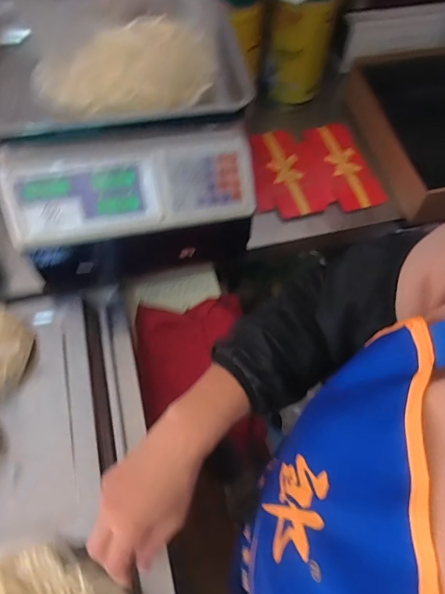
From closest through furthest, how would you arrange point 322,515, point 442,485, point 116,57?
point 442,485
point 322,515
point 116,57

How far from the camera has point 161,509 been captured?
0.348m

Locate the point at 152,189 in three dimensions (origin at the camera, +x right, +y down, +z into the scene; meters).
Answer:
(-0.095, -0.146, 0.617)

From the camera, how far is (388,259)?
34.4 centimetres

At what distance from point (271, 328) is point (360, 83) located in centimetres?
75.5

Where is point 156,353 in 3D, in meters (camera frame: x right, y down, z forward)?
(-0.116, 0.104, 0.773)

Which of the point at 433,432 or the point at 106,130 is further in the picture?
the point at 106,130

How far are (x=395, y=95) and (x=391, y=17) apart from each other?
183 mm

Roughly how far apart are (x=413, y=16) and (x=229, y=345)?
98.4 cm

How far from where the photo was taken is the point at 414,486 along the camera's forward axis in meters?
0.195

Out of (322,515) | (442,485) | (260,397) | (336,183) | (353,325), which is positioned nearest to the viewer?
(442,485)

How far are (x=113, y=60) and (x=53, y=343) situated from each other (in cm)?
38.4

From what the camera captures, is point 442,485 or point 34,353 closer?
point 442,485

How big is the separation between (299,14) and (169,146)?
380mm

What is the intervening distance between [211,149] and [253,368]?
35.7 cm

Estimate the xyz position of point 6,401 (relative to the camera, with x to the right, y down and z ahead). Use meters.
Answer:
(-0.300, 0.149, 0.612)

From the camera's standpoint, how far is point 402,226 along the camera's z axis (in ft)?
2.720

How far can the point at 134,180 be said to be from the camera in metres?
0.611

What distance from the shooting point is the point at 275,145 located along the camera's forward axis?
0.889 metres

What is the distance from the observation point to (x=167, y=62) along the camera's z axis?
0.574 m

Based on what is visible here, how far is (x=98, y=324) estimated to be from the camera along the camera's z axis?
2.314 feet

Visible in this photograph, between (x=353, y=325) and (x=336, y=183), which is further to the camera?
(x=336, y=183)

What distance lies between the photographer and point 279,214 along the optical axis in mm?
810
